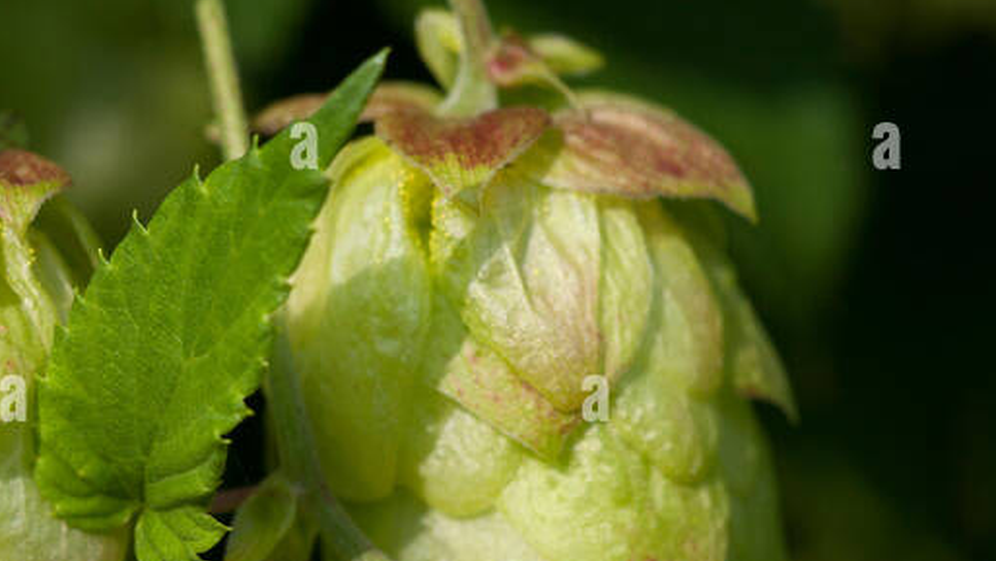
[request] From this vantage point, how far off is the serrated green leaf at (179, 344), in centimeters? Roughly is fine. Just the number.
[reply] 17
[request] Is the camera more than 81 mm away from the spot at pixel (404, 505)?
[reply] yes
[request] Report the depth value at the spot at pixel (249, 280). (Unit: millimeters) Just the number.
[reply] 166
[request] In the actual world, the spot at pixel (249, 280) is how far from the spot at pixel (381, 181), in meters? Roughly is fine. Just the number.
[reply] 0.02
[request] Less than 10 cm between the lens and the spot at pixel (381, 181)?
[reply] no
